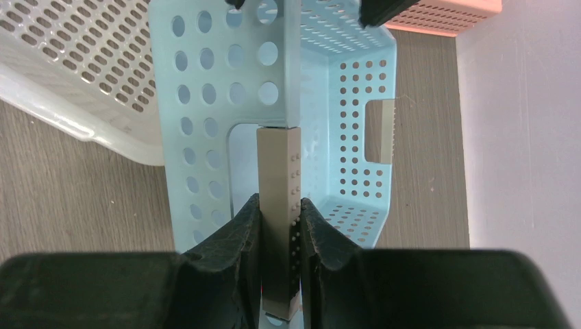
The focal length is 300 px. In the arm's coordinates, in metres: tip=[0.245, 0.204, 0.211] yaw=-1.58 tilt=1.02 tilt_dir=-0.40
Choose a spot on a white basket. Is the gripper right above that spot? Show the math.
White basket: at (77, 79)
Where the gripper would land: (186, 190)
Error right in the image: about -0.097 m
Error up in the image: about 0.101 m
Image right, in the arm's axes = (cos(yaw), sin(yaw)) = (cos(-1.58), sin(-1.58)) = (-0.009, -1.000)
Image up, in the arm's axes = (-sin(yaw), cos(yaw)) = (1.000, -0.009)
Move = error right * image right + error up * image up = -0.097 * (-0.009, -1.000) + 0.101 * (1.000, -0.009) = (0.102, 0.096) m
Goal = tip + move = (0.245, 0.204) + (0.102, 0.096) = (0.347, 0.300) m
Distance to move = sqrt(0.102^2 + 0.096^2) = 0.140 m
Lined up (within 0.02 m)? 0.140 >= 0.02, so no
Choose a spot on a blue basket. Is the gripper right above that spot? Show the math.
Blue basket: at (277, 64)
Where the gripper would land: (186, 190)
Error right in the image: about -0.024 m, ignoring height (the point only appears right of the landing spot because of the viewpoint)
Error up in the image: about 0.054 m
Image right, in the arm's axes = (cos(yaw), sin(yaw)) = (cos(-1.58), sin(-1.58)) = (-0.009, -1.000)
Image up, in the arm's axes = (-sin(yaw), cos(yaw)) = (1.000, -0.009)
Move = error right * image right + error up * image up = -0.024 * (-0.009, -1.000) + 0.054 * (1.000, -0.009) = (0.054, 0.024) m
Goal = tip + move = (0.245, 0.204) + (0.054, 0.024) = (0.299, 0.228) m
Distance to move = sqrt(0.054^2 + 0.024^2) = 0.059 m
Lined up (within 0.02 m)? 0.059 >= 0.02, so no
